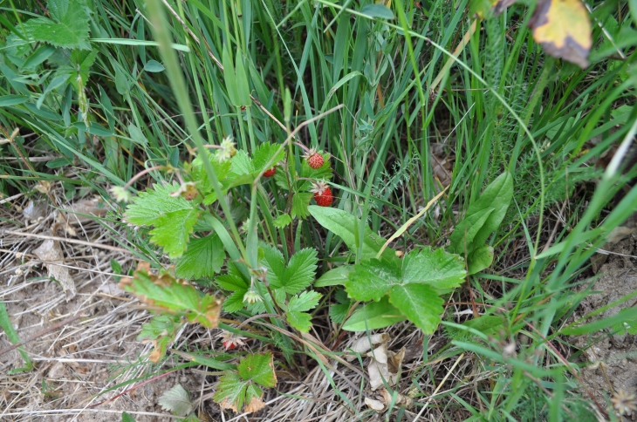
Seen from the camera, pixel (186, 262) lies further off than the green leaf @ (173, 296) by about sixty-four millimetres.
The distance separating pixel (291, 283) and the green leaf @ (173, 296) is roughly one hundred millimetres.
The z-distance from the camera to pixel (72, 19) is three hundred ninety-three millimetres.
